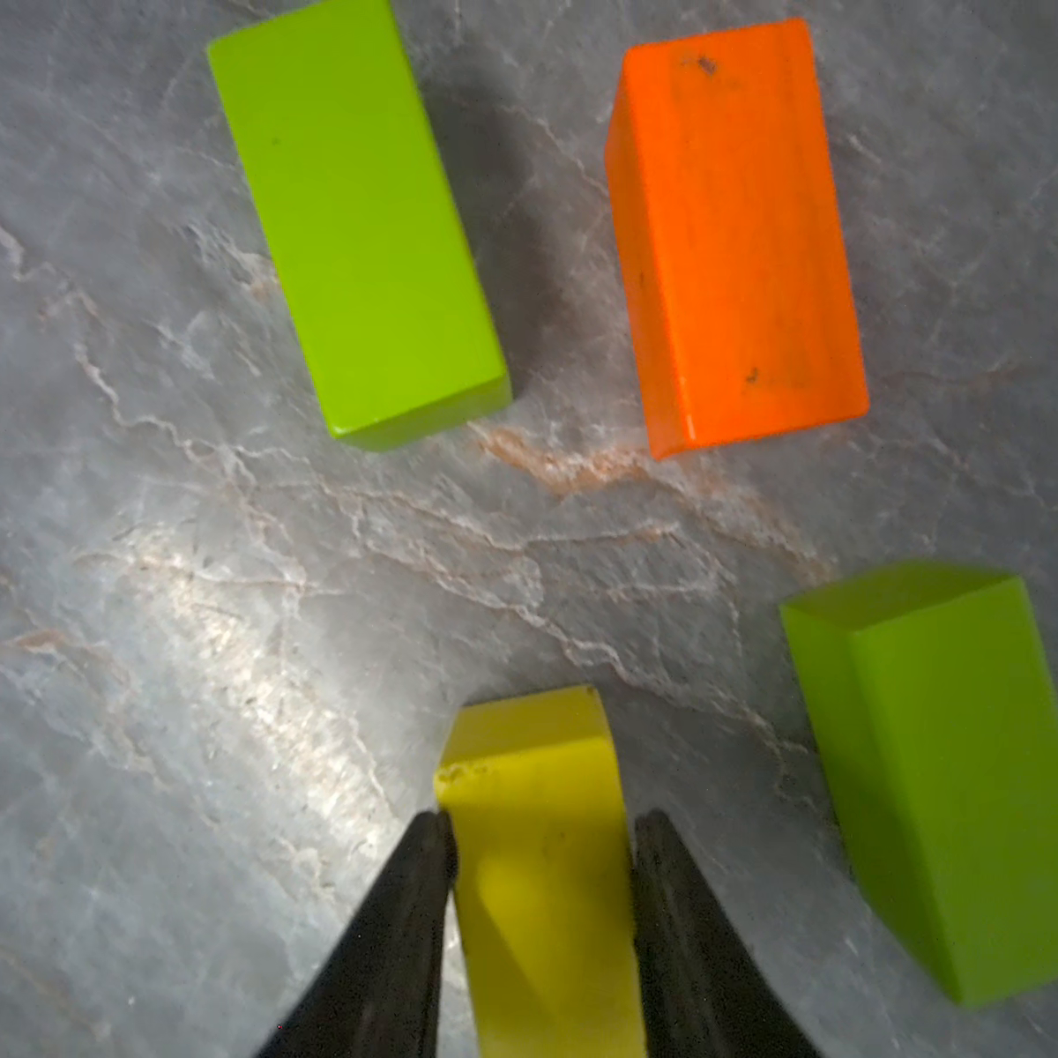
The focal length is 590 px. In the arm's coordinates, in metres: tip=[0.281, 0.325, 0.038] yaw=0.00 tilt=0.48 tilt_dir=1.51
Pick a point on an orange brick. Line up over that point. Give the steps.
Orange brick: at (733, 239)
Where the gripper would land: (533, 855)
Error right in the image ≈ 0.030 m
Error up in the image ≈ 0.091 m
Image right, in the arm's axes = (cos(yaw), sin(yaw)) = (cos(0.00), sin(0.00)) = (1.000, 0.000)
Image up, in the arm's axes = (-sin(yaw), cos(yaw)) = (0.000, 1.000)
Move = error right · image right + error up · image up = 0.030 · (1.000, 0.000) + 0.091 · (0.000, 1.000) = (0.030, 0.091) m
Target = tip + move = (0.281, 0.325) + (0.030, 0.091) = (0.311, 0.416) m
Length of the move = √(0.030² + 0.091²) = 0.096 m
Lined up to begin with (within 0.02 m)? 0.096 ≥ 0.02, so no
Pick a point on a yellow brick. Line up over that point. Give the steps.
Yellow brick: at (530, 741)
Where the gripper would land: (533, 855)
Error right in the image ≈ -0.001 m
Error up in the image ≈ 0.017 m
Image right, in the arm's axes = (cos(yaw), sin(yaw)) = (cos(0.00), sin(0.00)) = (1.000, 0.000)
Image up, in the arm's axes = (-sin(yaw), cos(yaw)) = (0.000, 1.000)
Move = error right · image right + error up · image up = -0.001 · (1.000, 0.000) + 0.017 · (0.000, 1.000) = (-0.001, 0.017) m
Target = tip + move = (0.281, 0.325) + (-0.001, 0.017) = (0.280, 0.342) m
Length of the move = √((-0.001)² + 0.017²) = 0.017 m
Lined up to begin with (within 0.02 m)? 0.017 < 0.02, so yes
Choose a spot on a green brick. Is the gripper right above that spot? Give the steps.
Green brick: at (360, 230)
Where the gripper would land: (533, 855)
Error right in the image ≈ -0.028 m
Error up in the image ≈ 0.091 m
Image right, in the arm's axes = (cos(yaw), sin(yaw)) = (cos(0.00), sin(0.00)) = (1.000, 0.000)
Image up, in the arm's axes = (-sin(yaw), cos(yaw)) = (0.000, 1.000)
Move = error right · image right + error up · image up = -0.028 · (1.000, 0.000) + 0.091 · (0.000, 1.000) = (-0.028, 0.091) m
Target = tip + move = (0.281, 0.325) + (-0.028, 0.091) = (0.253, 0.416) m
Length of the move = √((-0.028)² + 0.091²) = 0.095 m
Lined up (within 0.02 m)? 0.095 ≥ 0.02, so no
